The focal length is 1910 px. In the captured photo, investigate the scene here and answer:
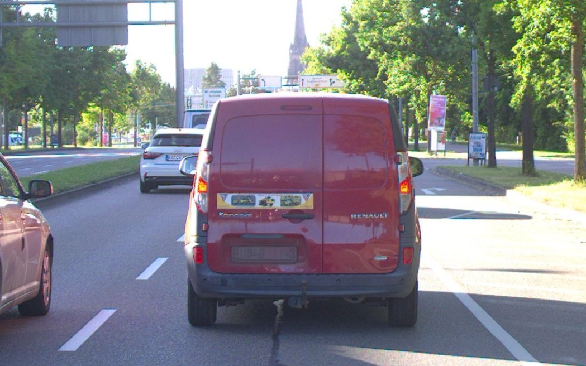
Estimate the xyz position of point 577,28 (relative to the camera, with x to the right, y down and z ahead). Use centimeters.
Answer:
(611, -329, 4096)

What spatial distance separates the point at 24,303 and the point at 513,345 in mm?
3451

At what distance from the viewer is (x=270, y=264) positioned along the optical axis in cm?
1351

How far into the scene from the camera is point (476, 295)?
17.3m

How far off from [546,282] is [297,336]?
17.8 feet

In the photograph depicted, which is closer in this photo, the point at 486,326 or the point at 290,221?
the point at 290,221

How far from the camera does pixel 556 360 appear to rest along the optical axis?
1271cm

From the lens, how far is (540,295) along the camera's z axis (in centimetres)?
1734

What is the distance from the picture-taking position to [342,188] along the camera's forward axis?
13.5 meters

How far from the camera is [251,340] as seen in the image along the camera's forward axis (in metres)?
13.7

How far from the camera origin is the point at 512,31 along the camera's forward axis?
50671mm

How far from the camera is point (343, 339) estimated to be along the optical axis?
13.7 metres

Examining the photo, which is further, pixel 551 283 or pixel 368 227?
pixel 551 283

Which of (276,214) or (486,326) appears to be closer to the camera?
(276,214)

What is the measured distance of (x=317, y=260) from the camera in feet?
44.1

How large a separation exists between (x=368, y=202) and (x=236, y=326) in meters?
1.71

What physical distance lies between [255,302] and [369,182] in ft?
3.83

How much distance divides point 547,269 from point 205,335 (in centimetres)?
703

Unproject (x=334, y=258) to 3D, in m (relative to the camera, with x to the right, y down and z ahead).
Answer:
(0.29, 0.52, 13.48)

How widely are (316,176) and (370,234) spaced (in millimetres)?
556

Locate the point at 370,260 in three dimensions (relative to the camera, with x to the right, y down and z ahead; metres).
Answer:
(0.54, 0.54, 13.49)

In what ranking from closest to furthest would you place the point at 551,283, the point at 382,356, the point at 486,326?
the point at 382,356 < the point at 486,326 < the point at 551,283

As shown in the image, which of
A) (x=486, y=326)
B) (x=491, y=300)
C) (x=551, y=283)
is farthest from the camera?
(x=551, y=283)
